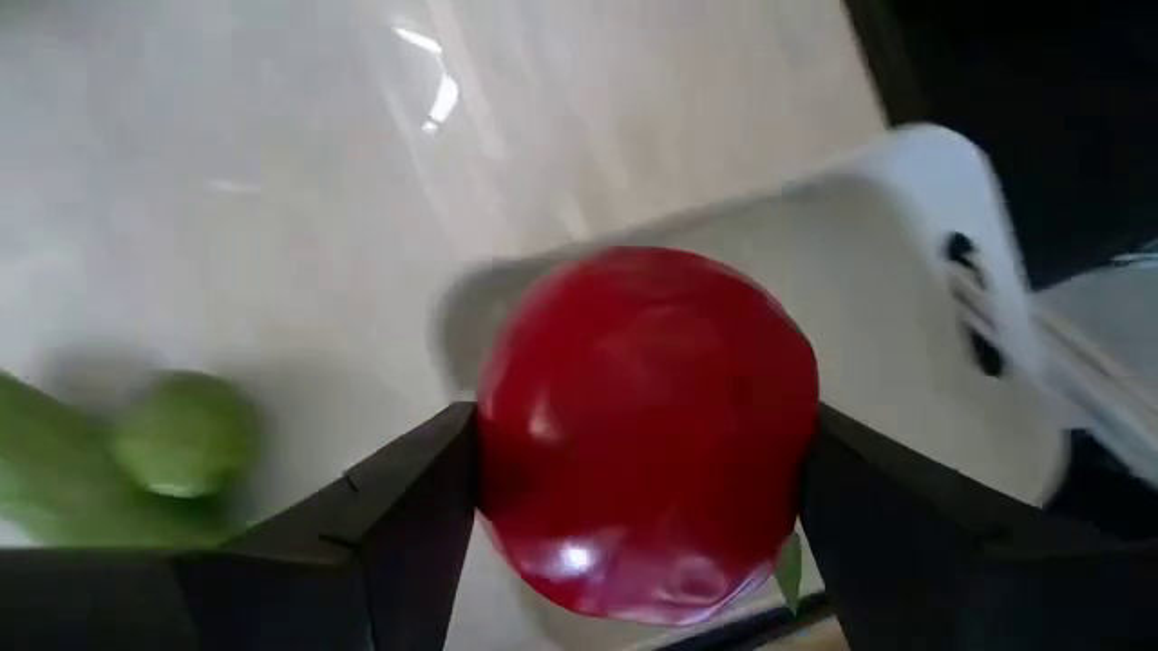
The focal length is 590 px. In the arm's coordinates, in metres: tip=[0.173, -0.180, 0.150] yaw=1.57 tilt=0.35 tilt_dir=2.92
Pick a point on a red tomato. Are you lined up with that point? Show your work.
Red tomato: pixel (643, 434)
Spot straight below the gripper: (636, 432)
Offset right in the picture ≈ -0.003 m
Offset up in the picture ≈ 0.004 m
Picture right, in the arm's axes = (cos(yaw), sin(yaw)) = (cos(1.57), sin(1.57)) = (0.001, 1.000)
Picture up, in the arm's axes = (-sin(yaw), cos(yaw)) = (-1.000, 0.001)
Move = offset right × picture right + offset up × picture up = -0.003 × (0.001, 1.000) + 0.004 × (-1.000, 0.001) = (-0.004, -0.003) m
Goal = tip + move = (0.173, -0.180) + (-0.004, -0.003) = (0.169, -0.183) m
Length of the move = √((-0.004)² + (-0.003)²) = 0.005 m
Lined up (within 0.02 m)? 0.005 < 0.02, so yes
